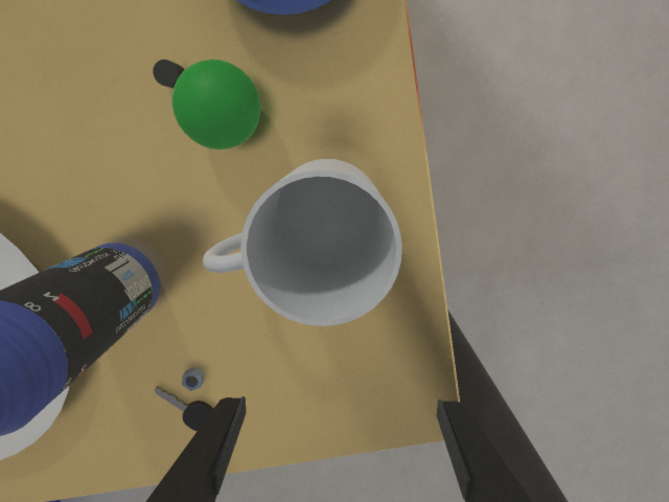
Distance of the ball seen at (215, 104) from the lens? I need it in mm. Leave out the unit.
257
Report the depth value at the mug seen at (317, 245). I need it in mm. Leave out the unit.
333
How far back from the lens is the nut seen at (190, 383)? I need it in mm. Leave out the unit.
367
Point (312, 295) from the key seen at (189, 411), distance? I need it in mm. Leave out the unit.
192
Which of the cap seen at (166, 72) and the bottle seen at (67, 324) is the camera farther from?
cap
